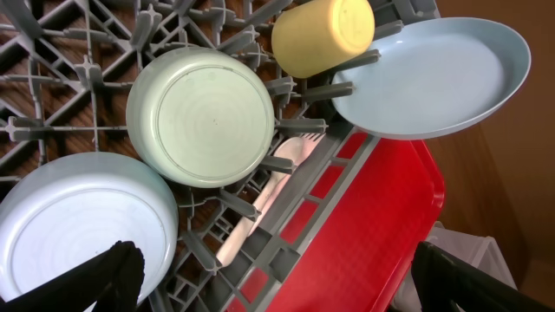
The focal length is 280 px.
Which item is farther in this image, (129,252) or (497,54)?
(497,54)

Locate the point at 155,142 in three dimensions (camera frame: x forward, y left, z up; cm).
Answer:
(18.6, 8.1, 1.0)

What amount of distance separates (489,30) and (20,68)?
0.430m

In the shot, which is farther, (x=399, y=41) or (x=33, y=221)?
(x=399, y=41)

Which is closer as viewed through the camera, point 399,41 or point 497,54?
point 497,54

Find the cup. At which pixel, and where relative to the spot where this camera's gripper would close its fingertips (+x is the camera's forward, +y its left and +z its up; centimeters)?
(322, 35), offset (15.4, -4.0, 14.1)

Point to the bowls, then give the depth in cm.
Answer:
(77, 221), 16.7 cm

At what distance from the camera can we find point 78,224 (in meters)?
0.167

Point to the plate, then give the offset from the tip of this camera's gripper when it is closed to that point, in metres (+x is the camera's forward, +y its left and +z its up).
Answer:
[434,78], offset (0.212, -0.174, 0.120)

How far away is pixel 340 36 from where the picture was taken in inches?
9.66

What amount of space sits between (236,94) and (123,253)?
0.144 m

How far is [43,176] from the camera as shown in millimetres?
172

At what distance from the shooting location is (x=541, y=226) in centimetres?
74.0

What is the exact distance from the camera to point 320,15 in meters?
0.247

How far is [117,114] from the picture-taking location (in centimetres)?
25.5

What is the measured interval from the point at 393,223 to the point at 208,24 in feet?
1.356

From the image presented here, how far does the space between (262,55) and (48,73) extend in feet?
0.603

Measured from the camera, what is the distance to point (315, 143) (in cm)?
33.1

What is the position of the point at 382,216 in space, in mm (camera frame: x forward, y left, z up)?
(462, -173, -97)

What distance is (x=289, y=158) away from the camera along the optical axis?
31.9cm

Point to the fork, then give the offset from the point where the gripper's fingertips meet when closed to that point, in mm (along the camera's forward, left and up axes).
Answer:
(307, 147), offset (232, -35, 45)
